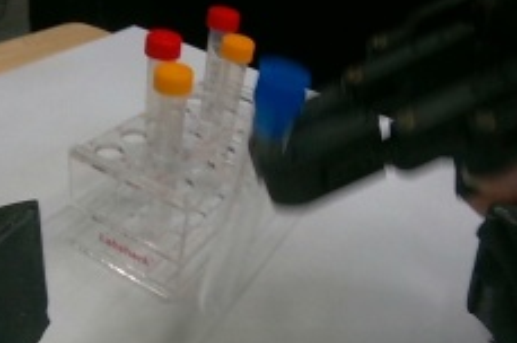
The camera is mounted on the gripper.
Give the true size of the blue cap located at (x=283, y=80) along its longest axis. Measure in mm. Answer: 26 mm
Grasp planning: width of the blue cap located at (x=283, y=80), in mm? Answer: 15 mm
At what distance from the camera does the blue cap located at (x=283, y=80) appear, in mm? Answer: 152 mm
